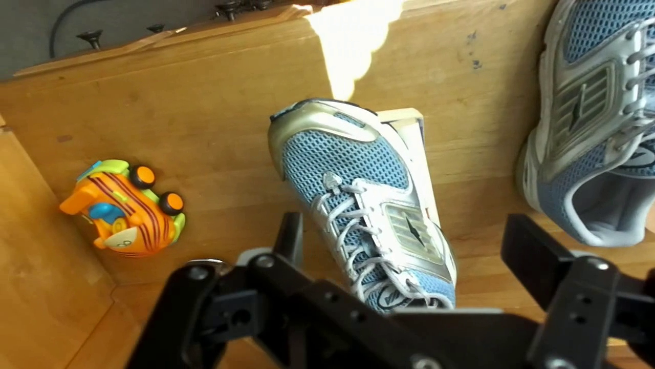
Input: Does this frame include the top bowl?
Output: nope
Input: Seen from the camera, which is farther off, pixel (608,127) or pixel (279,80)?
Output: pixel (279,80)
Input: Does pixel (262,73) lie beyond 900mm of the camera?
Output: nope
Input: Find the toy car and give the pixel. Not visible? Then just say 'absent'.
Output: (134,205)
